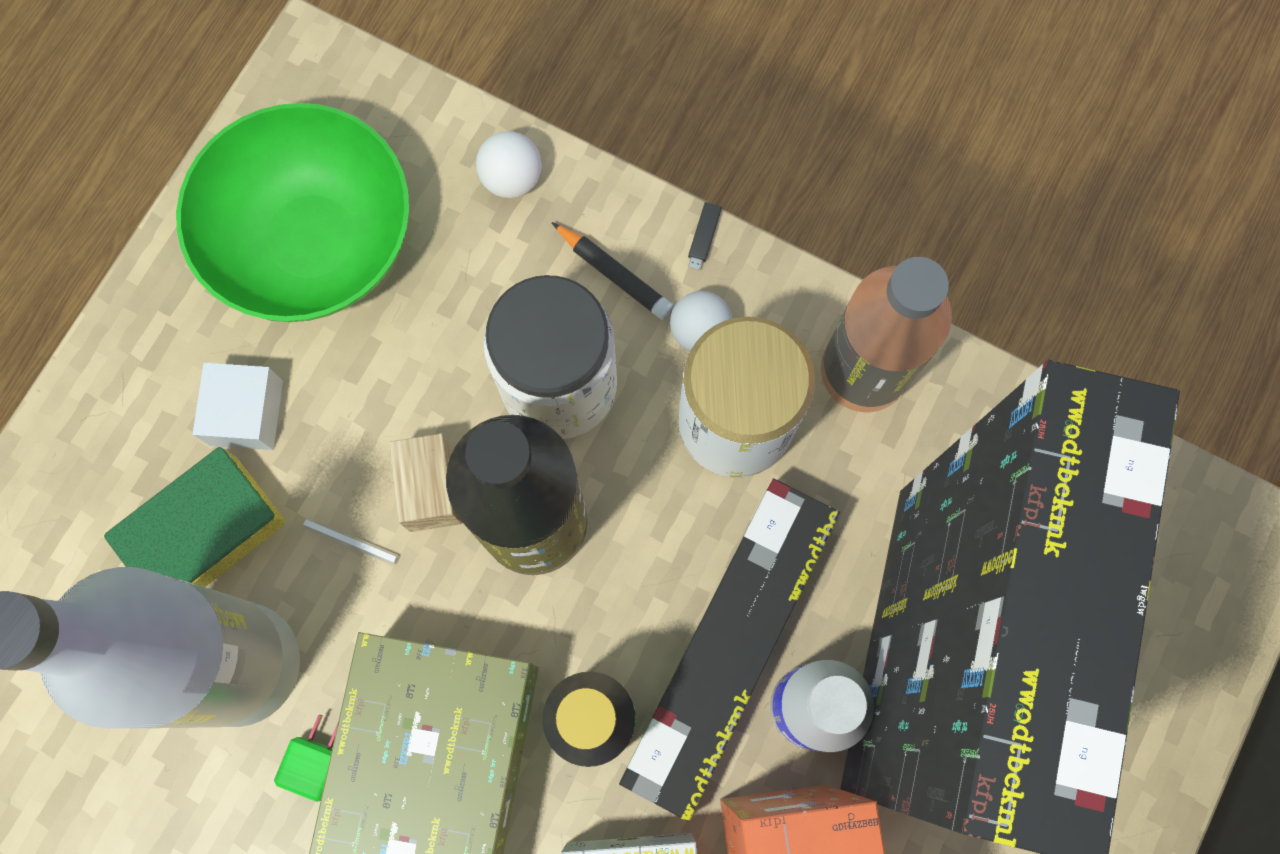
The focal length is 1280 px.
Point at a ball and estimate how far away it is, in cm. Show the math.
Pixel: (508, 164)
Opposite edges: (508, 131), (508, 197)
Size in pixels = 197 - 131 = 66 px
Real size ≈ 4.2 cm
Distance from the camera = focal length * real size / size in pixels = 1280 * 4.2 / 66 = 81.5 cm
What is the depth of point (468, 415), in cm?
82.4
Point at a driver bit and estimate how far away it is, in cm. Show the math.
Pixel: (350, 541)
Opposite edges: (304, 522), (396, 560)
Size in pixels = sqrt((396 - 304)^2 + (560 - 522)^2) = 100 px
Real size ≈ 6.3 cm
Distance from the camera = focal length * real size / size in pixels = 1280 * 6.3 / 100 = 80.6 cm
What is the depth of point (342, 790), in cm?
70.7
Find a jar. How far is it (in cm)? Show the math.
Pixel: (552, 354)
Opposite edges: (487, 361), (614, 353)
Size in pixels = sqrt((614 - 487)^2 + (361 - 353)^2) = 127 px
Real size ≈ 7.2 cm
Distance from the camera = focal length * real size / size in pixels = 1280 * 7.2 / 127 = 72.6 cm
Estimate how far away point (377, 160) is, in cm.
83.2
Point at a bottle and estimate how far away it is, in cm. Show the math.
Pixel: (518, 493)
Opposite edges: (454, 511), (578, 480)
Size in pixels = sqrt((578 - 454)^2 + (511 - 480)^2) = 128 px
Real size ≈ 6.5 cm
Distance from the camera = focal length * real size / size in pixels = 1280 * 6.5 / 128 = 65.0 cm
